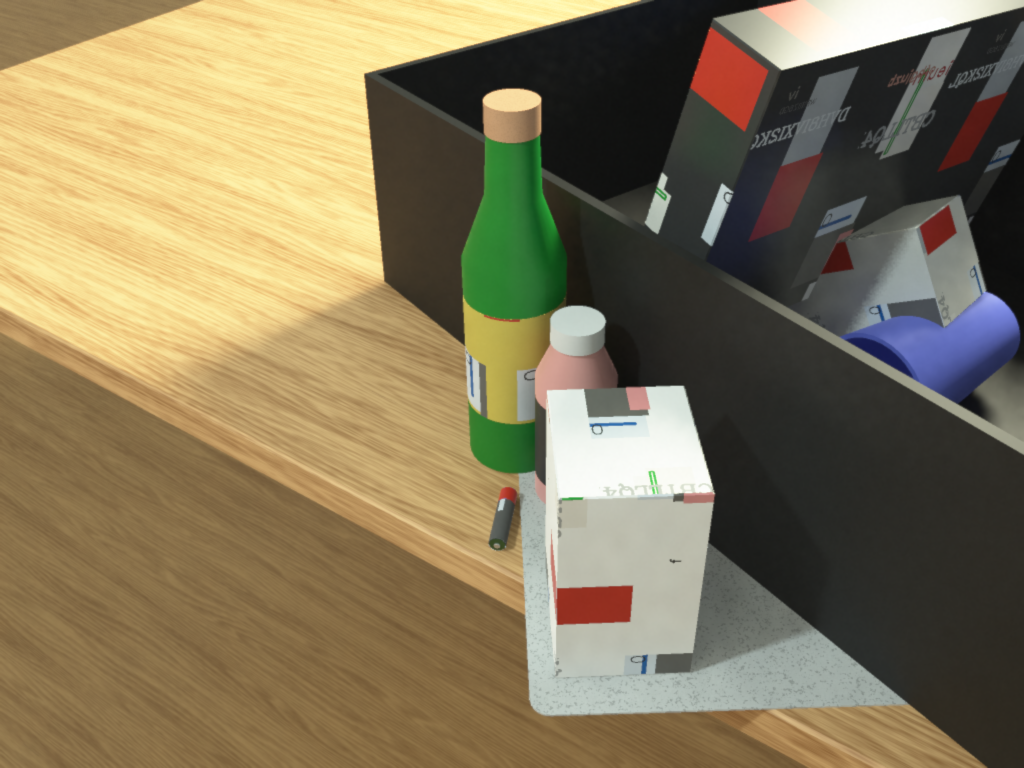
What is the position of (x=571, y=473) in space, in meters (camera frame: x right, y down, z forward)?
(0.027, 0.040, 0.483)

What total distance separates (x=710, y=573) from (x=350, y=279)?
1.315 feet

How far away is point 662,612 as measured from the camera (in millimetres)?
518

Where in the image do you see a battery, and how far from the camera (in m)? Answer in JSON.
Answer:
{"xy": [502, 519], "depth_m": 0.624}

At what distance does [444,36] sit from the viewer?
131.0cm

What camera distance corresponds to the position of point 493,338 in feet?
2.004

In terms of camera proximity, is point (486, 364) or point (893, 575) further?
point (486, 364)

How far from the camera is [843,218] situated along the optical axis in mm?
668

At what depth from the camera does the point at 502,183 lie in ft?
1.861

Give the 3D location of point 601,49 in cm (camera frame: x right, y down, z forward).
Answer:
(7.2, -26.9, 86.5)

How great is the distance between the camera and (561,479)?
48.0cm

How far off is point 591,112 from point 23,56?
3214mm

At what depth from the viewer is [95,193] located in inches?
38.82

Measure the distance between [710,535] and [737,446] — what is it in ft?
0.243

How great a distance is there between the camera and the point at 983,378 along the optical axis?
67.9 cm

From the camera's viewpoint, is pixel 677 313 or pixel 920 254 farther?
pixel 920 254

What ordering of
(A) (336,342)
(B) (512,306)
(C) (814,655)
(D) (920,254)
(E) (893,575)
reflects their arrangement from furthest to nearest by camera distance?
(A) (336,342) > (D) (920,254) > (B) (512,306) > (C) (814,655) > (E) (893,575)

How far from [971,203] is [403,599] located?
1.084 m
